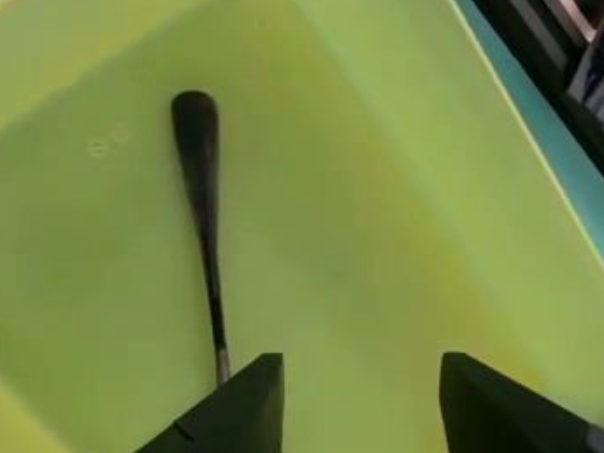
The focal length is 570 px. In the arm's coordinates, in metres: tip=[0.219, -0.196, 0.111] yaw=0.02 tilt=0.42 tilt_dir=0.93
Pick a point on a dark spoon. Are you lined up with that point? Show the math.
Dark spoon: at (204, 222)
Going straight down, the gripper lands at: (270, 328)
Error right in the image ≈ -0.025 m
Error up in the image ≈ 0.040 m
Image right, in the arm's axes = (cos(yaw), sin(yaw)) = (cos(0.02), sin(0.02)) = (1.000, 0.020)
Image up, in the arm's axes = (-sin(yaw), cos(yaw)) = (-0.020, 1.000)
Move = error right × image right + error up × image up = -0.025 × (1.000, 0.020) + 0.040 × (-0.020, 1.000) = (-0.026, 0.040) m
Target = tip + move = (0.219, -0.196) + (-0.026, 0.040) = (0.193, -0.156) m
Length of the move = √((-0.026)² + 0.040²) = 0.048 m
Lined up (within 0.02 m)? 0.048 ≥ 0.02, so no
